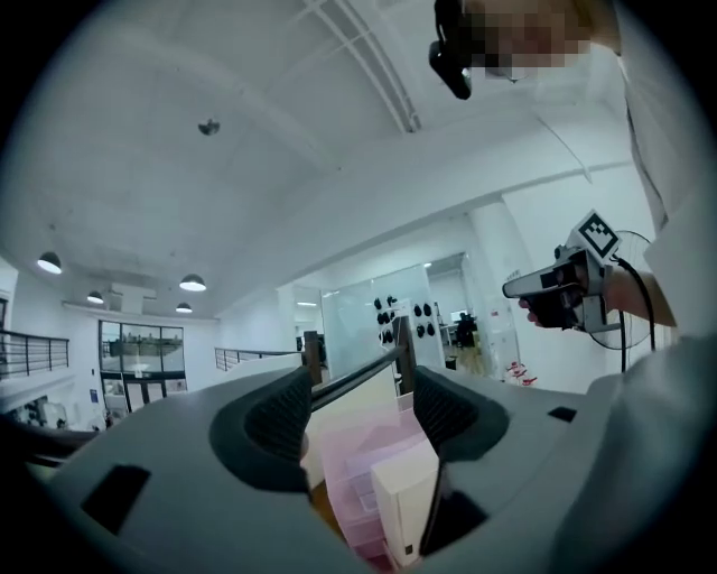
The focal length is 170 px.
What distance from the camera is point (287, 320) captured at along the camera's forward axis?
308.3 centimetres

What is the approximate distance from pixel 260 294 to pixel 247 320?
1.153 m

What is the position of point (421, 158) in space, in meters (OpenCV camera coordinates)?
(0.669, -1.368, 1.540)

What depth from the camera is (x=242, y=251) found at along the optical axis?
351.2cm

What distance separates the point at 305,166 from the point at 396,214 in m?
1.640

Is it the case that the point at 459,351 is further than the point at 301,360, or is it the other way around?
the point at 459,351

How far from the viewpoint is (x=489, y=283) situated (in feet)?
8.261

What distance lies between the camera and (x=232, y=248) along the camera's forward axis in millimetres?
3381

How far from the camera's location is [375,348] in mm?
3611

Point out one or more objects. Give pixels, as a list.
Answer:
- file holder [352,472]

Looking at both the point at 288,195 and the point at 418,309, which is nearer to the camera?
the point at 288,195

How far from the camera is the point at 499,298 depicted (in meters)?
1.880

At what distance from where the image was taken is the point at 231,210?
97.83 inches

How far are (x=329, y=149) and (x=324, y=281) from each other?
2.953 meters

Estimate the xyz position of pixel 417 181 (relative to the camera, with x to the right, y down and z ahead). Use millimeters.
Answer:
(589, -1067, 1550)

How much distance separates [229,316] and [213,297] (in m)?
0.859

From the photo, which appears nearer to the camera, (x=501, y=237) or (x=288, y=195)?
(x=501, y=237)

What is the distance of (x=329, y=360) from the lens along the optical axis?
3.781 metres
